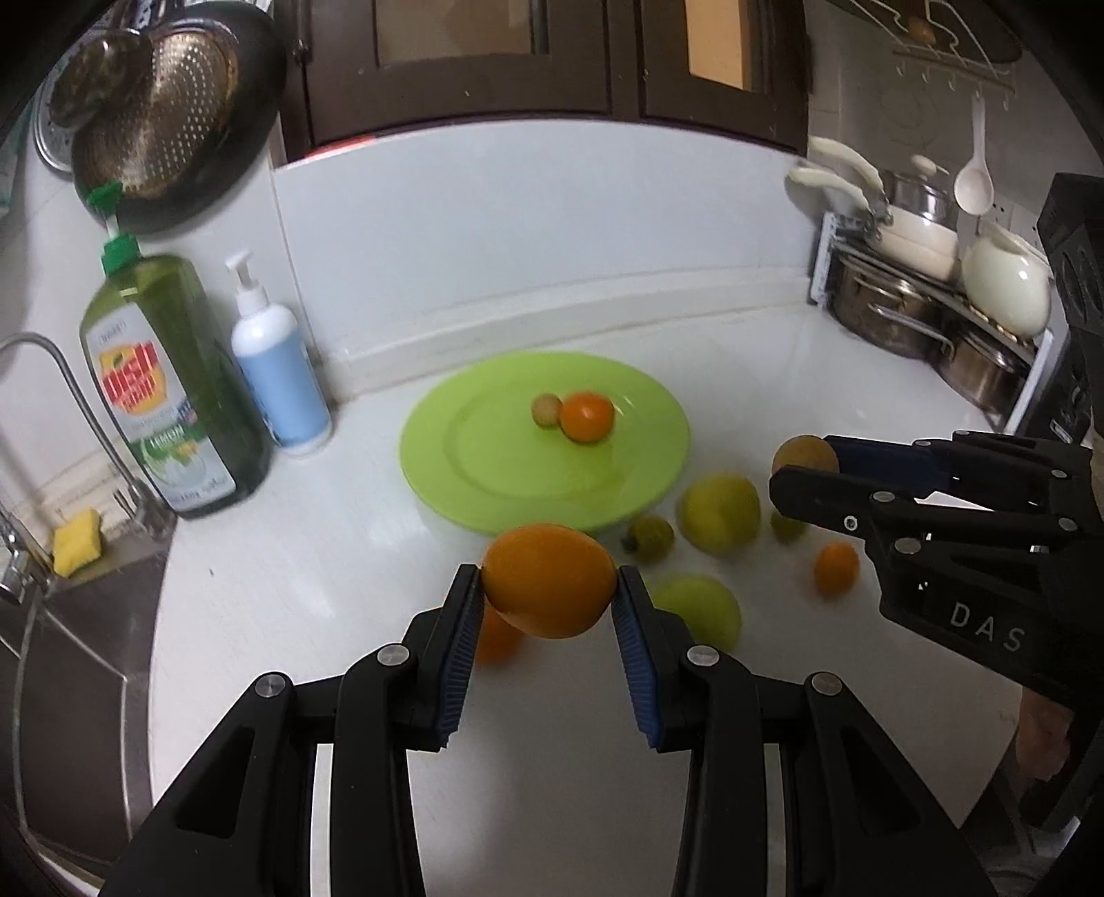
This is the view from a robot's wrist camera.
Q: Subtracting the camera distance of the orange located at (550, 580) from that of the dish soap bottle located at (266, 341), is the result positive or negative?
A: positive
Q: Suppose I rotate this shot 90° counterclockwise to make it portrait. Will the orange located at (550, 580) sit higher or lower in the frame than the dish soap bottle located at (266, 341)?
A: higher
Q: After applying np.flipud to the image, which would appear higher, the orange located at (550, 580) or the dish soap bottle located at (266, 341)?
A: the orange
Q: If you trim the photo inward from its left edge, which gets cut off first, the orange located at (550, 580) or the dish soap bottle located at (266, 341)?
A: the dish soap bottle
